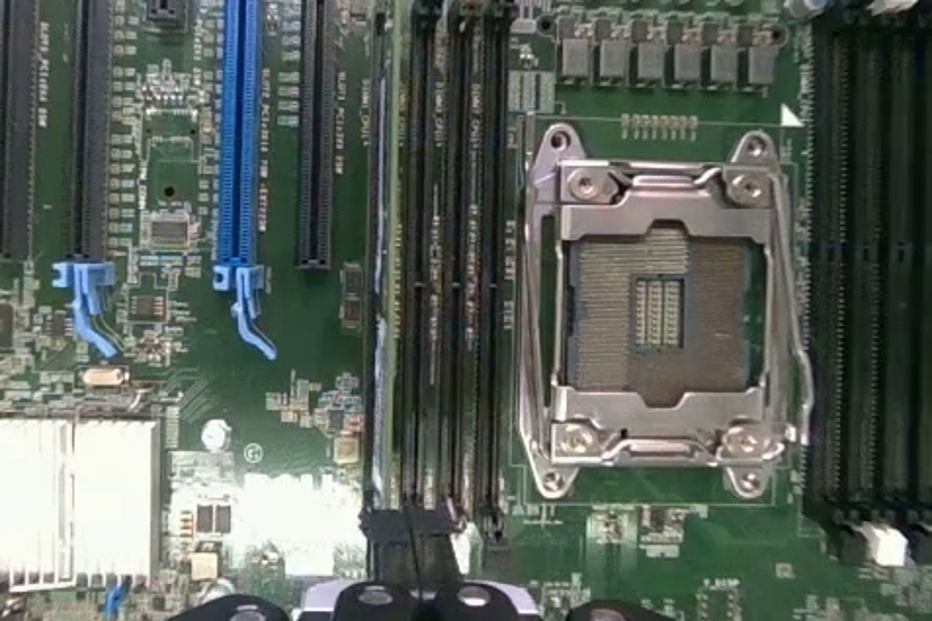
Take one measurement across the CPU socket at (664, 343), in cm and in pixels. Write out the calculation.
Physical size: about 8.3 cm
Edge pixels: (664, 163), (664, 463)
Apparent size = 463 - 163 = 300 px
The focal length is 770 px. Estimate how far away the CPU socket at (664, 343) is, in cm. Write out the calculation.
Distance = focal length * physical size / apparent size = 770 * 8.3 / 300 = 21.3 cm
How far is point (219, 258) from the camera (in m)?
0.204
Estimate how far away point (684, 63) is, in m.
0.210
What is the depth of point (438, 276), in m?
0.212
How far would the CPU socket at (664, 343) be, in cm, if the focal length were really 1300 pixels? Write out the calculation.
Distance = focal length * physical size / apparent size = 1300 * 8.3 / 300 = 36.0 cm
